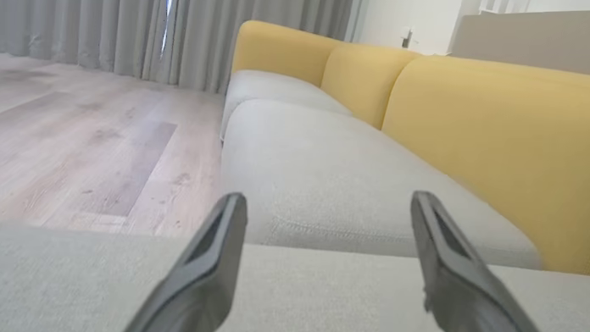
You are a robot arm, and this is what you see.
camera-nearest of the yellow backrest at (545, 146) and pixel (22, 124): the yellow backrest at (545, 146)
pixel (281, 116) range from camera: 1.28 meters
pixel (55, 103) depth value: 2.23 meters
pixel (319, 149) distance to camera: 0.95 meters
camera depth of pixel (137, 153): 1.75 meters
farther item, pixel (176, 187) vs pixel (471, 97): pixel (176, 187)
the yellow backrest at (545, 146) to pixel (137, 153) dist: 1.48 meters
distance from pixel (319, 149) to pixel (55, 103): 1.84 meters
